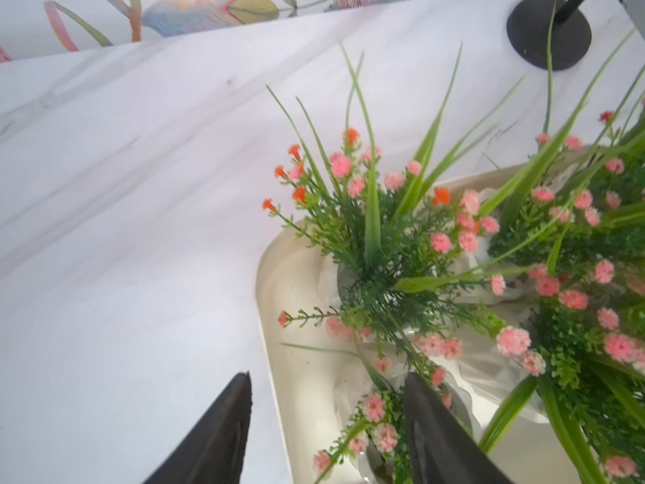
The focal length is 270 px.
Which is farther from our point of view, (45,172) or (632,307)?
(45,172)

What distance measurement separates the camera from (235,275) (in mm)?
274

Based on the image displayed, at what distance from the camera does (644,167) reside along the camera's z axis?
0.140 m

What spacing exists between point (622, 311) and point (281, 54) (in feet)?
1.247

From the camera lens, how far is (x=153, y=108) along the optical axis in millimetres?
309

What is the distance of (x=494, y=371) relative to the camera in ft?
0.699

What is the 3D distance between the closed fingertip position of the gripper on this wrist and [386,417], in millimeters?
49

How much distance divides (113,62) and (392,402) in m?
0.430

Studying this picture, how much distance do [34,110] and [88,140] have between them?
0.230 feet

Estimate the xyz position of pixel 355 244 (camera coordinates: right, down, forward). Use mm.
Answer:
(19, 1, 157)

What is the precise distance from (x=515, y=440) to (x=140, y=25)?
58.0cm

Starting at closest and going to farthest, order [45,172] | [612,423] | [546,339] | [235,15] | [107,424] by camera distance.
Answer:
[612,423] < [546,339] < [107,424] < [45,172] < [235,15]

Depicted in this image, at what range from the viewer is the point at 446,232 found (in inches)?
5.30

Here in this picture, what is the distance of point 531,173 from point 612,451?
13.1 centimetres

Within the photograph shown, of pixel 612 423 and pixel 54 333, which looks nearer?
pixel 612 423

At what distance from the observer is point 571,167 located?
157 millimetres

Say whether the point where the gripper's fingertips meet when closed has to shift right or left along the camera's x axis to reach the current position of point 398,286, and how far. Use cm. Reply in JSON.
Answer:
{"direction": "right", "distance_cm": 4.0}

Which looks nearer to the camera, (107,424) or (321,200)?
(321,200)

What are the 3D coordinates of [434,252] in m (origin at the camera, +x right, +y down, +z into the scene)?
(0.057, 0.005, 0.136)

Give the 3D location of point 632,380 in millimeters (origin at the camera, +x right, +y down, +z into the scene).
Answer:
(157, 66, 135)

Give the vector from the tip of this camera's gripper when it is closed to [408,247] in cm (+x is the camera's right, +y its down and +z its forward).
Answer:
(4.4, -4.6, 4.9)

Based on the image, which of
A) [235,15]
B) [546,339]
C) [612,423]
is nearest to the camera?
[612,423]

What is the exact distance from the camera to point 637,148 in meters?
0.142

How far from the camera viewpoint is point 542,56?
1.128 ft

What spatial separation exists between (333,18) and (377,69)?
0.092 meters

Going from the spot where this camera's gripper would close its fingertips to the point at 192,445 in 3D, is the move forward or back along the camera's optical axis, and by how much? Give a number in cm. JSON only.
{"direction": "back", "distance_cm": 3.0}

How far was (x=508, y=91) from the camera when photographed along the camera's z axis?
13.49 inches
